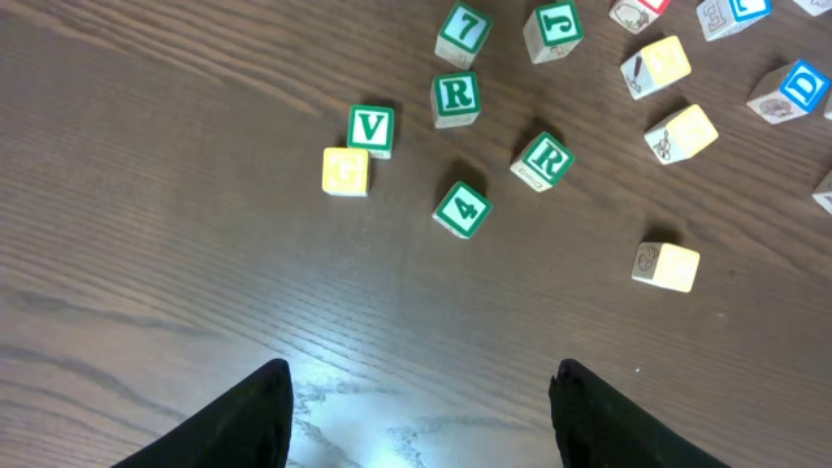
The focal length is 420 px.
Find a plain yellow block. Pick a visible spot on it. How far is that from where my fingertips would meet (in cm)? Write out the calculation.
Where the fingertips would meet: pixel (414, 384), depth ≈ 9.5 cm
Plain yellow block: pixel (345, 160), depth ≈ 29.1 cm
Ahead = object depth - fingertip depth = 29.1 - 9.5 = 19.6 cm
Right of the fingertips ≈ -5.0 cm
Down from the fingertips ≈ -8.5 cm
Straight-line distance = √(ahead² + right² + down²) = √(19.6² + (-5.0)² + (-8.5)²) = 21.9 cm
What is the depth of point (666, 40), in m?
0.304
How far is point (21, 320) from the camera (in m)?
0.307
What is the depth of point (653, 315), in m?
0.333
